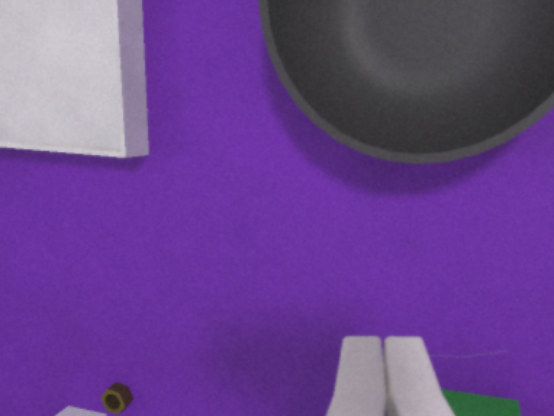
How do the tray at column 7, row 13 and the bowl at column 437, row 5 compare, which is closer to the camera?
The bowl.
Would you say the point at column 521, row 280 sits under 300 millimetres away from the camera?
Yep.
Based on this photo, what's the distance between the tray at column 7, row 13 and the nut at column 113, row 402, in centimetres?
19.1 centimetres.
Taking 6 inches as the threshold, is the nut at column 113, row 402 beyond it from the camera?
Yep.
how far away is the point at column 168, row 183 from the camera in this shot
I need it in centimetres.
21.6 centimetres.
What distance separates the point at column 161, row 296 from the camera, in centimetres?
22.9 centimetres.
